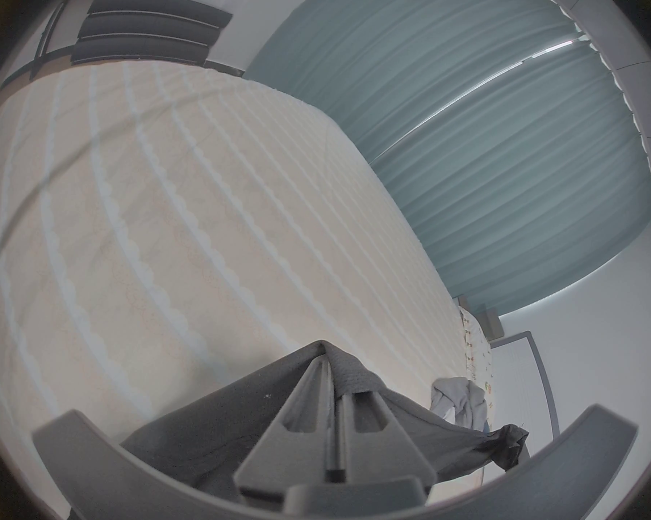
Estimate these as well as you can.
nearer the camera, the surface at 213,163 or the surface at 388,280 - The surface at 213,163
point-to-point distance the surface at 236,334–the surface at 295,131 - 0.59 metres
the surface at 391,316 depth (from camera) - 0.42 metres
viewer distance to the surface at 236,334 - 0.18 metres
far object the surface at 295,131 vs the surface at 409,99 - The surface at 409,99
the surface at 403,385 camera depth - 0.33 metres
